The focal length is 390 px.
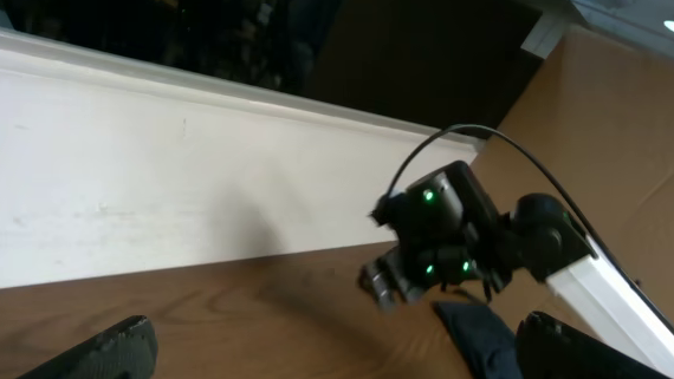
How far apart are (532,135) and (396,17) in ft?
1.660

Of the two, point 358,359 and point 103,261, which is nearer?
point 103,261

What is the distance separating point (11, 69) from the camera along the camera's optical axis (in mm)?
420

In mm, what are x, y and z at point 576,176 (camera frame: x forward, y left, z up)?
(934, -586, 32)

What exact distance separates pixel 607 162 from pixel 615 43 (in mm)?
280

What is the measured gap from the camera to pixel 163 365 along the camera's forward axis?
1.920 feet

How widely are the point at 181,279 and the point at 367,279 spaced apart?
0.432m

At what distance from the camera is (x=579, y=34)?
95.4 centimetres

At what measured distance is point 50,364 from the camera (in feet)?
0.221

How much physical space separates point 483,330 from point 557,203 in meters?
0.746

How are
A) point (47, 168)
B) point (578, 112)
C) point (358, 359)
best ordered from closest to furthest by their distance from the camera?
point (47, 168) → point (358, 359) → point (578, 112)

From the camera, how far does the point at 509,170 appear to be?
1.095 metres

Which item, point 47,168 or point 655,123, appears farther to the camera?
point 655,123

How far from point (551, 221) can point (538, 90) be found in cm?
81.3

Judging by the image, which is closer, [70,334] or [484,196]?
[484,196]

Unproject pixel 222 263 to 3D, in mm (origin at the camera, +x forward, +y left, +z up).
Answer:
(818, 244, -160)

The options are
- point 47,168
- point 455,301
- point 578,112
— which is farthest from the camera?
point 455,301

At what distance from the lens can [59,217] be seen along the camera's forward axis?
1.821 ft

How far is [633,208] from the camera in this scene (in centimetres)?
84.1

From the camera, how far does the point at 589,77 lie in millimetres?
929

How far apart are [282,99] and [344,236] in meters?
0.479

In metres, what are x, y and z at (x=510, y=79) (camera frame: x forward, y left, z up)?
(1.097, -0.494, 0.313)

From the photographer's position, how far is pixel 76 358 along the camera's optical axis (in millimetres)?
69
